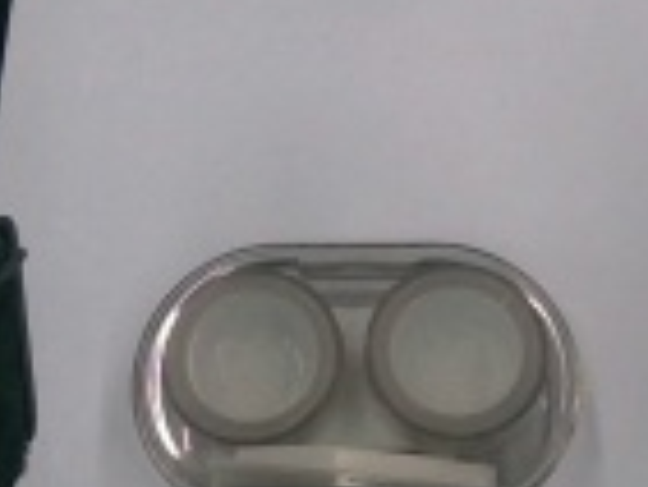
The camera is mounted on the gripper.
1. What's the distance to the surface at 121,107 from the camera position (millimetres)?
182 millimetres
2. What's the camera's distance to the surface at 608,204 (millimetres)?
170 millimetres
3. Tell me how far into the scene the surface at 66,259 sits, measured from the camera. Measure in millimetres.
173 millimetres
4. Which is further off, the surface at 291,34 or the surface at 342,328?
the surface at 291,34
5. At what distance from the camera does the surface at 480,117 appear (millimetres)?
178 millimetres
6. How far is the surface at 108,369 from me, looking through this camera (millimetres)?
166 millimetres
